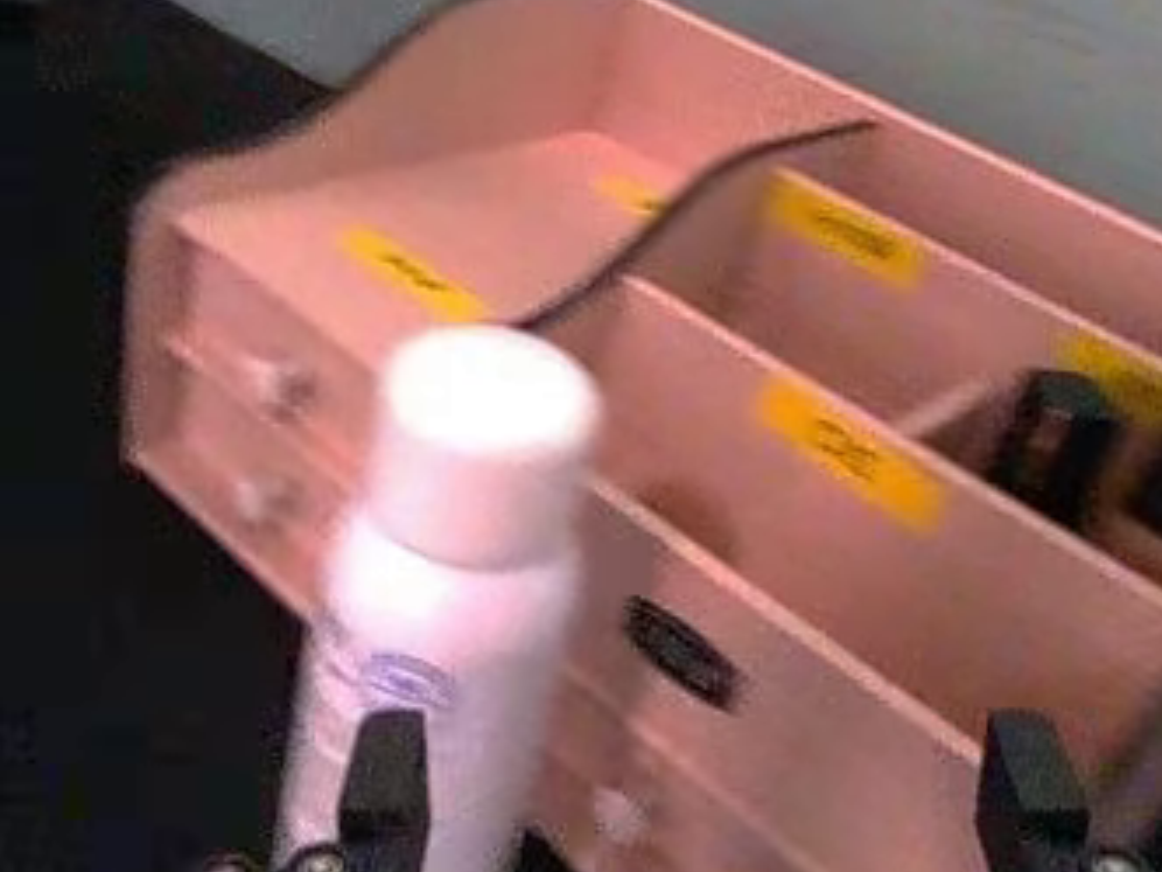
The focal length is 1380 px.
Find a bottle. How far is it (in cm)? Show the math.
Location: (453, 576)
Endpoints: (309, 658), (548, 712)
Span in the image = √((548 - 309)² + (712 - 658)²) = 245 px
True span ≈ 4.1 cm
Depth = focal length × true span / span in the image = 1380 × 4.1 / 245 = 23.1 cm
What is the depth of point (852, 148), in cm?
41.4
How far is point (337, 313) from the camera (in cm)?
34.7
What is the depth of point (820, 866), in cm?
27.8
